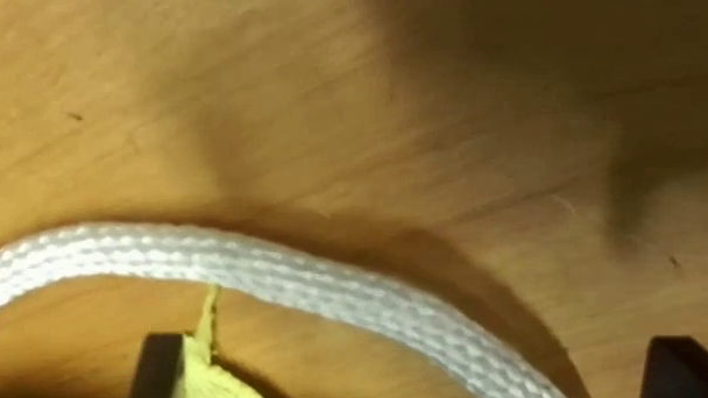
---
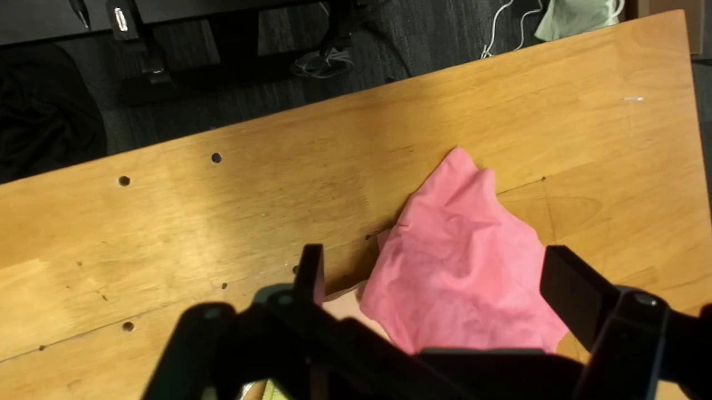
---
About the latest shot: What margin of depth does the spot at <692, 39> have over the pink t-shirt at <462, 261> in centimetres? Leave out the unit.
86.3
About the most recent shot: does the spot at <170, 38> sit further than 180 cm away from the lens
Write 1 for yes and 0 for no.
0
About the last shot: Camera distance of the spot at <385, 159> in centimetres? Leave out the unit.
41.1
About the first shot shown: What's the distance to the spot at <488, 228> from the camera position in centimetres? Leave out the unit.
20.6
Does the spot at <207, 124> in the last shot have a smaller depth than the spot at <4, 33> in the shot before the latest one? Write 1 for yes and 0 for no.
0
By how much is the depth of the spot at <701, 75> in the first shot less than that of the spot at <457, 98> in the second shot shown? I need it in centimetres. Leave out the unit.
23.6
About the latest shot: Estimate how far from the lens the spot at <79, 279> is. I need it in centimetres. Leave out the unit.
35.8
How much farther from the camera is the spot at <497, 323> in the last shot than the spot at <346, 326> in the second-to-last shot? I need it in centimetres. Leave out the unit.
21.1
